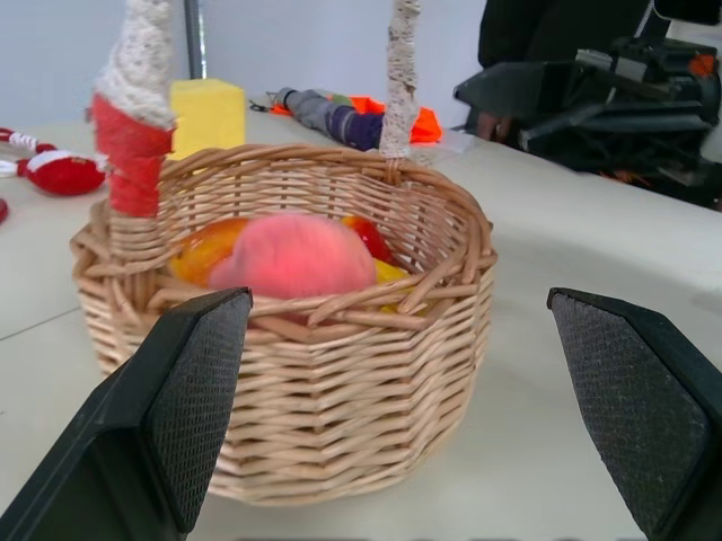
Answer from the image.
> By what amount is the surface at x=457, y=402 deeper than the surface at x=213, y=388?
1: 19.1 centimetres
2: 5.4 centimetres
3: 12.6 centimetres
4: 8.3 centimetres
3
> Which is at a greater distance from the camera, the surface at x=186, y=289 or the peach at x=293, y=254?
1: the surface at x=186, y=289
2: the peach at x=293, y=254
2
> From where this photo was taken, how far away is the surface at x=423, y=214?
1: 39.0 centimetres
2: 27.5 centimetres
2
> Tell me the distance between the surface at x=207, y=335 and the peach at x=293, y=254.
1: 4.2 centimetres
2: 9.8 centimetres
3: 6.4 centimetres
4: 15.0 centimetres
2
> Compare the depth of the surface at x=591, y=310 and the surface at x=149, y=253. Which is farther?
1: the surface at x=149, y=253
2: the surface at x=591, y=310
1
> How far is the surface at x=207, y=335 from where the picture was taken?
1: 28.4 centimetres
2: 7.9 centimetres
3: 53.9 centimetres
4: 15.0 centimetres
2
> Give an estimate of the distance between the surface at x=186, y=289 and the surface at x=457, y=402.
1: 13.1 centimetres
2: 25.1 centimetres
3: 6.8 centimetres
1
